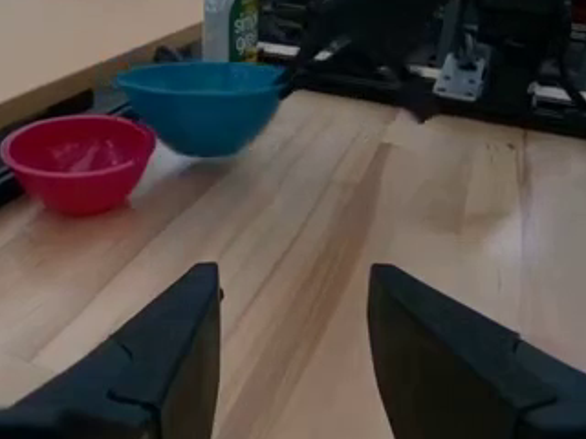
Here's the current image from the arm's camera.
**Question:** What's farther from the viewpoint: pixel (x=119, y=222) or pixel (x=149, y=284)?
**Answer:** Pixel (x=119, y=222).

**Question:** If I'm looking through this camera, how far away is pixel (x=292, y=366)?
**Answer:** Around 13.4 inches.

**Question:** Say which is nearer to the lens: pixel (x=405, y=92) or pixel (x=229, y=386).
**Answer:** Pixel (x=229, y=386).

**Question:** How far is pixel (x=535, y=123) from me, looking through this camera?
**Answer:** Around 26.9 inches.

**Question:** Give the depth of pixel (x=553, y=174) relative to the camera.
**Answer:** Around 23.2 inches.

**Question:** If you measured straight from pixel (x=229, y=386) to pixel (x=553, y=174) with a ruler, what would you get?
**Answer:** Around 16.3 inches.

